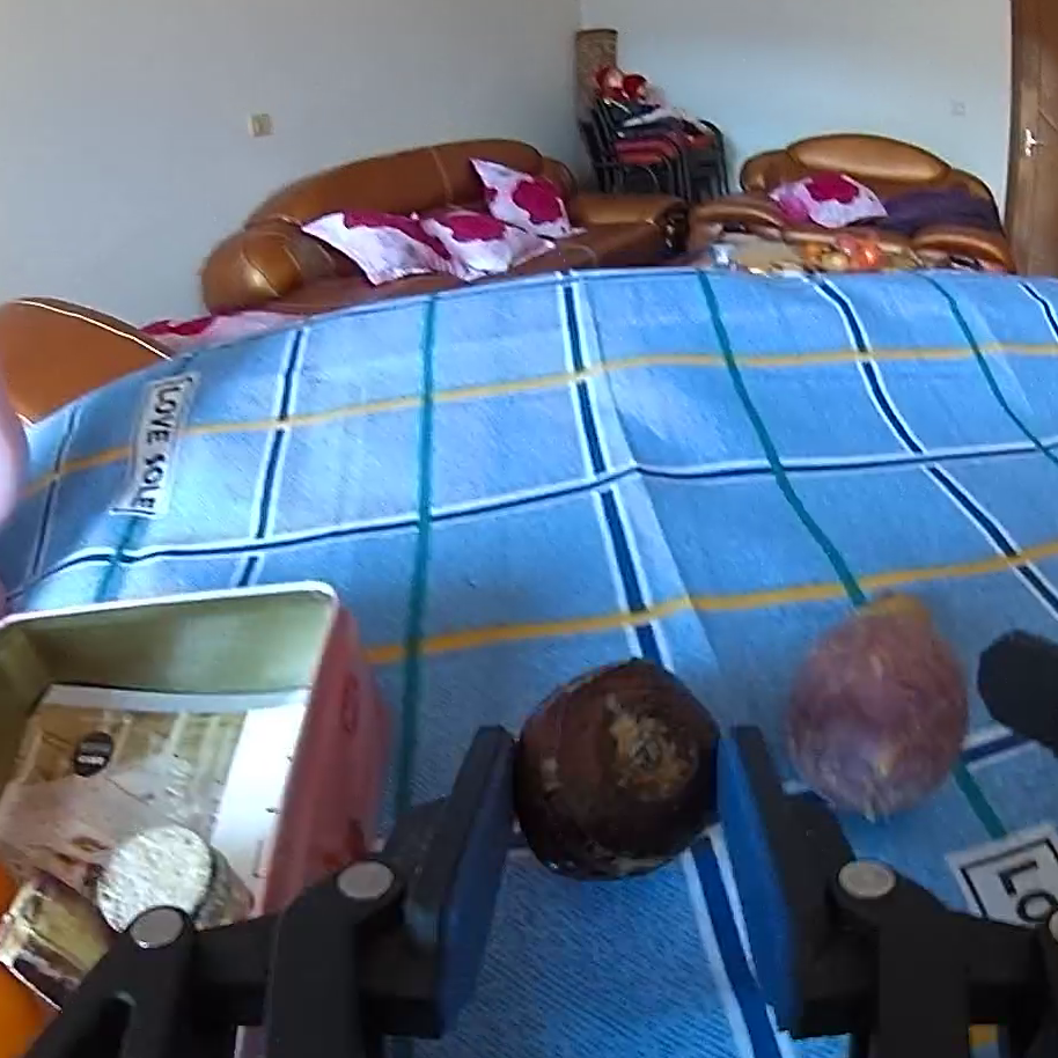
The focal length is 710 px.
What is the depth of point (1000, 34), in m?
2.674
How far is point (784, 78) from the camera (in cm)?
330.5
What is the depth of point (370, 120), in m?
2.466
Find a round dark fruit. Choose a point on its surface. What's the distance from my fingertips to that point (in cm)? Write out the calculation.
Where the fingertips would meet: at (615, 751), depth ≈ 13.1 cm
Round dark fruit: at (614, 759), depth ≈ 11.5 cm
Forward = object depth − fingertip depth = 11.5 − 13.1 = -1.6 cm
Right of the fingertips ≈ 0.0 cm
Down from the fingertips ≈ -0.3 cm
Total distance = √(forward² + right² + down²) = √((-1.6)² + 0.0² + (-0.3)²) = 1.6 cm
